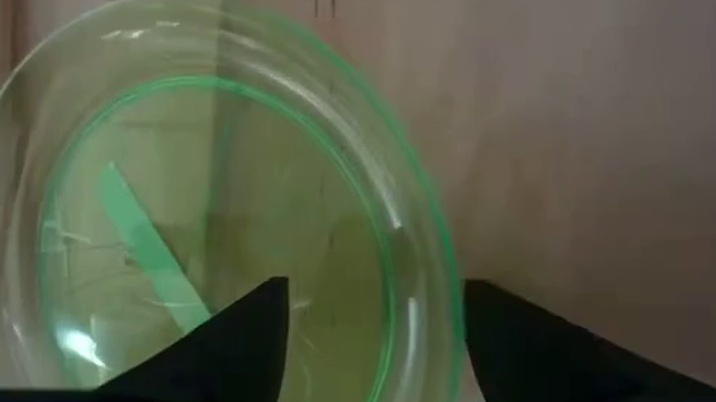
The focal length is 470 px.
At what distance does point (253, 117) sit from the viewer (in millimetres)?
121

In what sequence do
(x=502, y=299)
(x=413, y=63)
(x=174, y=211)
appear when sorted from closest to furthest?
(x=502, y=299)
(x=413, y=63)
(x=174, y=211)

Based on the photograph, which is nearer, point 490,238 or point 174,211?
point 490,238

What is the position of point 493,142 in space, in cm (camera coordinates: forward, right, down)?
(10.7, 3.0, -1.3)

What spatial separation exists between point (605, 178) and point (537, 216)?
16 millimetres

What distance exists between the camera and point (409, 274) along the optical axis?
0.365ft

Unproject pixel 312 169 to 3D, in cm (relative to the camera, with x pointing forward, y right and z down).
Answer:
(11.7, -1.1, -0.8)

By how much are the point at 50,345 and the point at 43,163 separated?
0.06m

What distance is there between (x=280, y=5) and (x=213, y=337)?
0.282ft

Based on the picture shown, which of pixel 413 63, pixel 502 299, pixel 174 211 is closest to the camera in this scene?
pixel 502 299

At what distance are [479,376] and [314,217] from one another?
0.05 m

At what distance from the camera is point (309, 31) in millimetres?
118

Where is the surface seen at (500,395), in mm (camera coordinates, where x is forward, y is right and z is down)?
(87, 26, 36)

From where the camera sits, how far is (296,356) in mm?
119

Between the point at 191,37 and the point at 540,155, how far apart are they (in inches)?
3.60

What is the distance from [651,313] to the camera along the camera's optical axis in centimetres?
9.9

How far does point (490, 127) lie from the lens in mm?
107

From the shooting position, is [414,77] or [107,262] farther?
[107,262]

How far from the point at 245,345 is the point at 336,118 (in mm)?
61

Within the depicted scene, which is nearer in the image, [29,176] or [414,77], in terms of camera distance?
[414,77]

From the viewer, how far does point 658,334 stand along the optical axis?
9.9cm

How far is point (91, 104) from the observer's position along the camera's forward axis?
5.34 inches

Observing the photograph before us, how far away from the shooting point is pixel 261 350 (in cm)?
7.8
